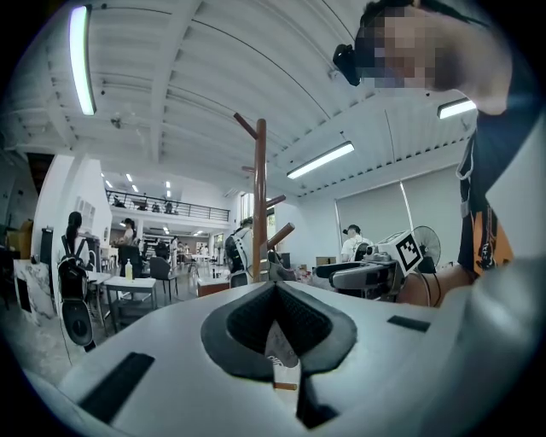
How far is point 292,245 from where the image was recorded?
420.5cm

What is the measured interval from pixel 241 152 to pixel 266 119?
69.8 cm

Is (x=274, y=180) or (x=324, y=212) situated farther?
(x=324, y=212)

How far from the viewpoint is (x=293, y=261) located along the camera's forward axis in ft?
13.404

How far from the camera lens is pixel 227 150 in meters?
1.984

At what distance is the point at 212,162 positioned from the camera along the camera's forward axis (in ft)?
7.394

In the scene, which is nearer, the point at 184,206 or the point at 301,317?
the point at 301,317

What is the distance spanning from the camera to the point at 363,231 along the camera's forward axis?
2.816 m

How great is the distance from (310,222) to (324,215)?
510 mm

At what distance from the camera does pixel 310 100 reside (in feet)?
3.801

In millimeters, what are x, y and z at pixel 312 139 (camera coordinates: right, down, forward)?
(584, -1166, 1701)

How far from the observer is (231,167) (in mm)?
2475

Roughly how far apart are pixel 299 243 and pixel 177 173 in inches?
146.15

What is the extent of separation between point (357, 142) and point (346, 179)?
1.400 meters

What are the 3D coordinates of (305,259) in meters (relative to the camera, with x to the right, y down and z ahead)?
(1.002, 1.277, 3.805)

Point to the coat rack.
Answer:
(258, 196)

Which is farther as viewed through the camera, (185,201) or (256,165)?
(185,201)

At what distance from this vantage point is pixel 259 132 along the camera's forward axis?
357 mm
